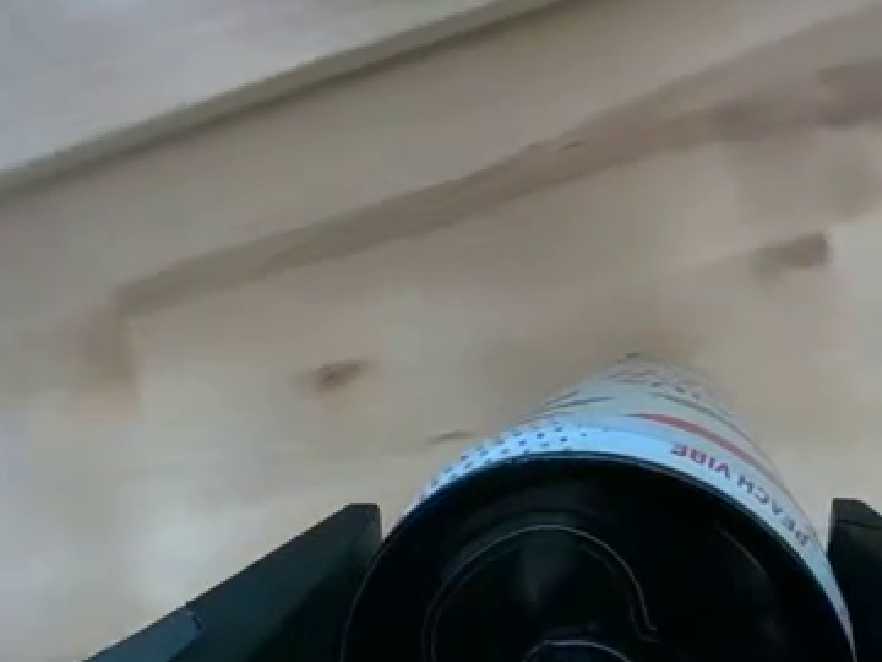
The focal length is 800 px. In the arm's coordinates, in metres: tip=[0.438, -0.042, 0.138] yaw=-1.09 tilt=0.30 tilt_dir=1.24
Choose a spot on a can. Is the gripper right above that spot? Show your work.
Can: at (601, 646)
Spot straight below the gripper: (618, 558)
Gap right in the picture ≈ 0.001 m
Gap up in the picture ≈ -0.002 m
Picture right, in the arm's axes = (cos(yaw), sin(yaw)) = (cos(-1.09), sin(-1.09)) = (0.462, -0.887)
Picture up, in the arm's axes = (-sin(yaw), cos(yaw)) = (0.887, 0.462)
Move = gap right × picture right + gap up × picture up = 0.001 × (0.462, -0.887) + (-0.002) × (0.887, 0.462) = (-0.001, -0.002) m
Goal = tip + move = (0.438, -0.042) + (-0.001, -0.002) = (0.437, -0.044) m
Distance to move = √((-0.001)² + (-0.002)²) = 0.002 m
Lined up (within 0.02 m)? 0.002 < 0.02, so yes
